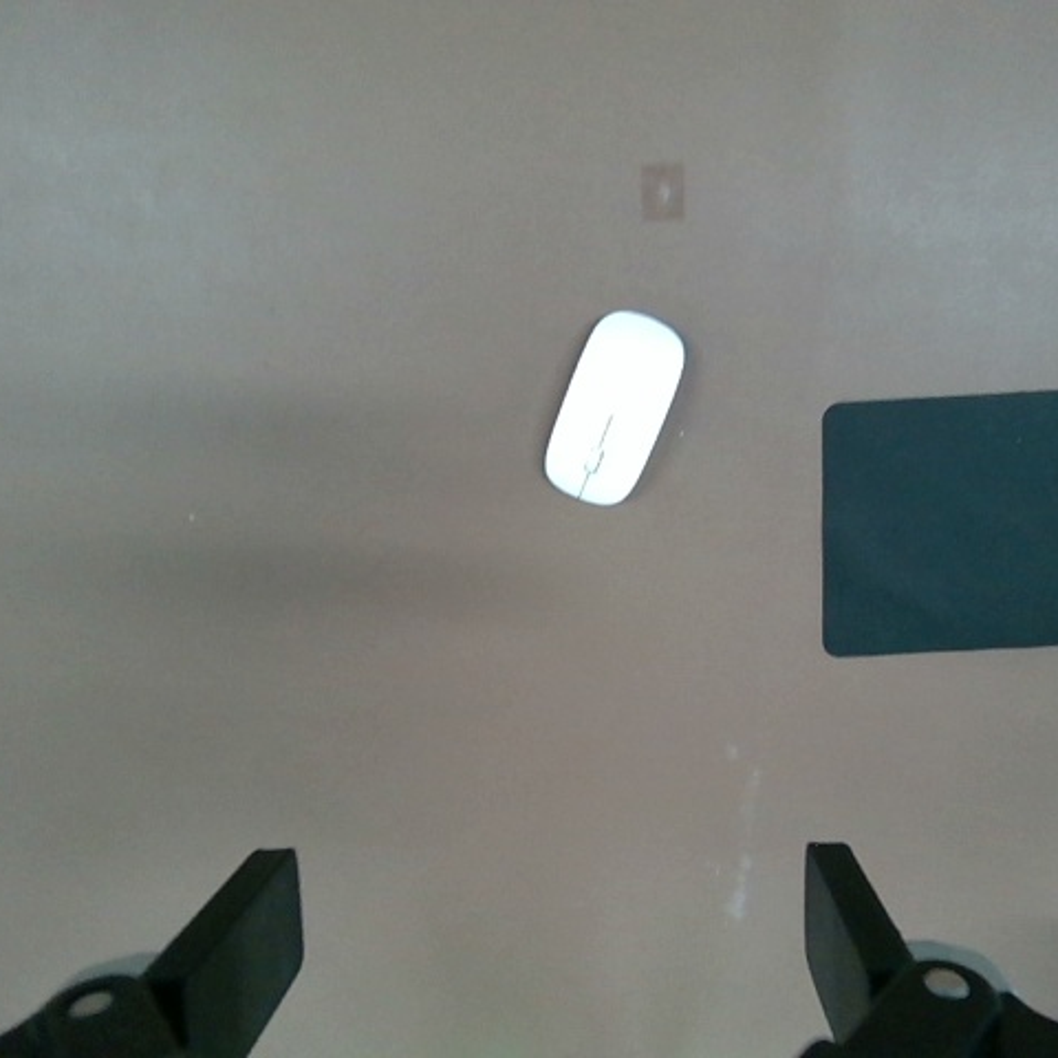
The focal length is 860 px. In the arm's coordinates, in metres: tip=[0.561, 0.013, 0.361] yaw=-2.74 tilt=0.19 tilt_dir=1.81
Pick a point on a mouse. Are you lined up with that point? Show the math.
Mouse: at (616, 406)
Spot straight below the gripper: (611, 477)
Error right in the picture ~ 0.004 m
Error up in the picture ~ 0.042 m
Picture right, in the arm's axes = (cos(yaw), sin(yaw)) = (cos(-2.74), sin(-2.74)) = (-0.920, -0.391)
Picture up, in the arm's axes = (-sin(yaw), cos(yaw)) = (0.391, -0.920)
Move = error right * picture right + error up * picture up = 0.004 * (-0.920, -0.391) + 0.042 * (0.391, -0.920) = (0.013, -0.040) m
Target = tip + move = (0.561, 0.013) + (0.013, -0.040) = (0.574, -0.027) m
Distance to move = sqrt(0.013**2 + (-0.040)**2) = 0.042 m
Lined up (within 0.02 m)? 0.042 >= 0.02, so no
